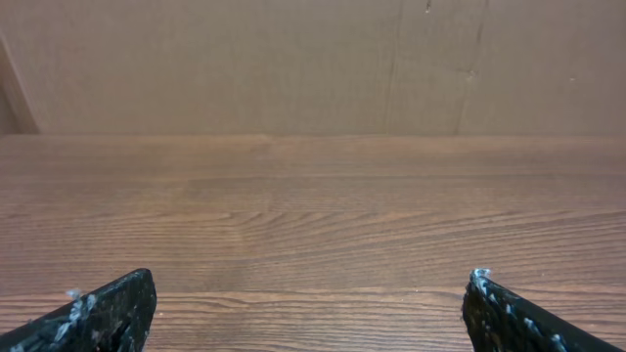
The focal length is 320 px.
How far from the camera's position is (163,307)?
27.9cm

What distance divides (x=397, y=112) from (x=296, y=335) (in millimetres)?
460

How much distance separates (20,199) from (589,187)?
0.799 metres

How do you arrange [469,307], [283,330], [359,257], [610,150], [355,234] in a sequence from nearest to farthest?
[469,307]
[283,330]
[359,257]
[355,234]
[610,150]

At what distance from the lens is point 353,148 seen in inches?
22.34

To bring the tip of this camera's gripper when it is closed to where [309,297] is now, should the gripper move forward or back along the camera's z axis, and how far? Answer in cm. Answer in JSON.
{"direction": "forward", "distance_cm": 19.6}

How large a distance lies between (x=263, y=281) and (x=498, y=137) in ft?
1.803

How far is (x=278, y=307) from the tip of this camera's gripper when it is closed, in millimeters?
206

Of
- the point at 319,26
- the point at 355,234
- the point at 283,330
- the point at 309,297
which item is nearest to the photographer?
the point at 283,330

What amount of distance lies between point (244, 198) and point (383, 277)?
0.687 ft

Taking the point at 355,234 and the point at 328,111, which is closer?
the point at 355,234

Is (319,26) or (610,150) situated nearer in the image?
(319,26)

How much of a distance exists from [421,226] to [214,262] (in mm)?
240

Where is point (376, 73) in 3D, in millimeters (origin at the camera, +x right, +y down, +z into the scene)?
(111, -184, 567)

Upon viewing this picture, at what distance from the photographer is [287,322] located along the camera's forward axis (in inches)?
10.61

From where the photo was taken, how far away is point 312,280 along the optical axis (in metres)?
0.309

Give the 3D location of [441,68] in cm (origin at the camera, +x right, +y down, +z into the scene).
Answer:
(22.9, -19.4, 56.8)

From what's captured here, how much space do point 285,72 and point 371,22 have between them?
167mm

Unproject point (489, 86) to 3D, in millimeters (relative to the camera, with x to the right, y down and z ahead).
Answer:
(326, -168, 586)

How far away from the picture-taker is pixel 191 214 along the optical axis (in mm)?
395

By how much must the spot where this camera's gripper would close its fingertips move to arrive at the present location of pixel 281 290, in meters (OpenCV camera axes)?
(-0.030, 0.073, 0.202)

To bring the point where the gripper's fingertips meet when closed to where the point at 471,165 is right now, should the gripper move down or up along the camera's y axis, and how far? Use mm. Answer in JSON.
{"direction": "up", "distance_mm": 52}

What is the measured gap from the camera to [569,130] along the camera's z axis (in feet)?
2.085

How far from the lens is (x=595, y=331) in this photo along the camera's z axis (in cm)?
26.6

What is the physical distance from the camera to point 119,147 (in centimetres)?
55.7

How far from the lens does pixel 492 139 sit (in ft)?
2.011

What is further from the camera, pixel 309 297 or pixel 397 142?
pixel 397 142
